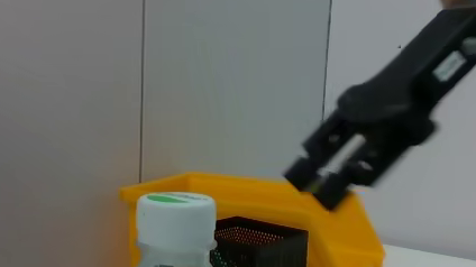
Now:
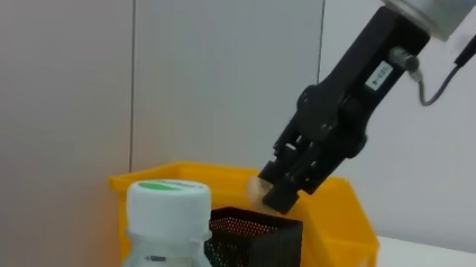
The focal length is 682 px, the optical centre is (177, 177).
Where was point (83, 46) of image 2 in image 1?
[94, 61]
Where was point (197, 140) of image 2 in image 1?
[205, 151]
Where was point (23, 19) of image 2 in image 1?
[36, 36]
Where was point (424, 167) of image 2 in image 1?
[430, 176]
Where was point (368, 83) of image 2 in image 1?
moved
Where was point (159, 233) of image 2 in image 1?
[167, 244]
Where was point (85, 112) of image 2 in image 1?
[96, 125]
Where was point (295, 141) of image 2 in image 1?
moved
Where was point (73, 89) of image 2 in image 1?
[84, 102]
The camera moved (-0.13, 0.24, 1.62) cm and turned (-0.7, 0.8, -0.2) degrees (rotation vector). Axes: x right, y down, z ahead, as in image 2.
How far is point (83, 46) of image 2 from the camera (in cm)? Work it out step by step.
In image 1: (94, 61)
Lens distortion: small
Without the rotation = (94, 61) rotated by (0.7, -0.8, 0.2) degrees = (85, 52)
Shift in y = 52 - 46 = 6 px, too small to triangulate
Depth by eye ~ 60.9 cm
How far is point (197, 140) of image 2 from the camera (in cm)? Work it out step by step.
In image 1: (205, 151)
Lens distortion: small
Without the rotation = (205, 151) rotated by (0.7, -0.8, 0.2) degrees = (196, 143)
Shift in y = 143 - 140 = 3 px, too small to triangulate
Depth by eye ~ 76.8 cm
